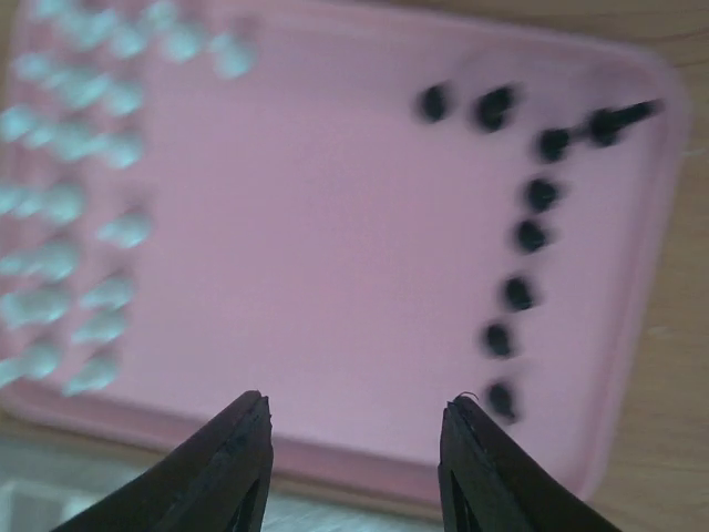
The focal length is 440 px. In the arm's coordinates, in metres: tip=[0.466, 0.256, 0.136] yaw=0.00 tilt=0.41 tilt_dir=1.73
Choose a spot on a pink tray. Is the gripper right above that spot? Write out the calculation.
Pink tray: pixel (328, 257)
Going straight down, the gripper lands at: (378, 323)
Gap right in the picture ~ -0.024 m
Gap up in the picture ~ 0.032 m
Picture right, in the arm's axes = (cos(yaw), sin(yaw)) = (cos(0.00), sin(0.00)) = (1.000, 0.000)
Picture up, in the arm's axes = (-sin(yaw), cos(yaw)) = (0.000, 1.000)
Move = gap right * picture right + gap up * picture up = -0.024 * (1.000, 0.000) + 0.032 * (0.000, 1.000) = (-0.024, 0.032) m
New position = tip + move = (0.466, 0.256) + (-0.024, 0.032) = (0.442, 0.288) m
Length of the move = sqrt((-0.024)**2 + 0.032**2) = 0.040 m
Lined up (within 0.02 m)? 0.040 >= 0.02, so no
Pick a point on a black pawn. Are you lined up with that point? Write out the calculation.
Black pawn: pixel (517, 294)
Going straight down, the gripper lands at: (378, 323)
Gap right in the picture ~ 0.066 m
Gap up in the picture ~ 0.016 m
Picture right, in the arm's axes = (cos(yaw), sin(yaw)) = (cos(0.00), sin(0.00)) = (1.000, 0.000)
Picture up, in the arm's axes = (-sin(yaw), cos(yaw)) = (0.000, 1.000)
Move = gap right * picture right + gap up * picture up = 0.066 * (1.000, 0.000) + 0.016 * (0.000, 1.000) = (0.066, 0.016) m
New position = tip + move = (0.466, 0.256) + (0.066, 0.016) = (0.532, 0.272) m
Length of the move = sqrt(0.066**2 + 0.016**2) = 0.068 m
Lined up (within 0.02 m)? 0.068 >= 0.02, so no
